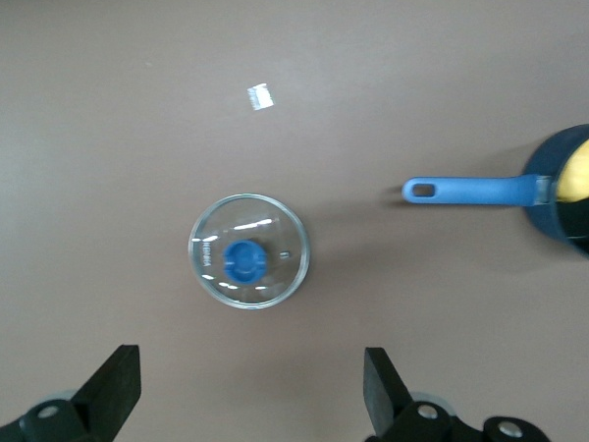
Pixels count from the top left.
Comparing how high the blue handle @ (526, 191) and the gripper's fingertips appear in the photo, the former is higher.
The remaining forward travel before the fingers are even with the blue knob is 0.344 m.
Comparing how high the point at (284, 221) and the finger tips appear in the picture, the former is higher.
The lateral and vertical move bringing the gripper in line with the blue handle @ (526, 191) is 0.297 m right and 0.061 m up.
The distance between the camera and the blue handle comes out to 0.435 m.
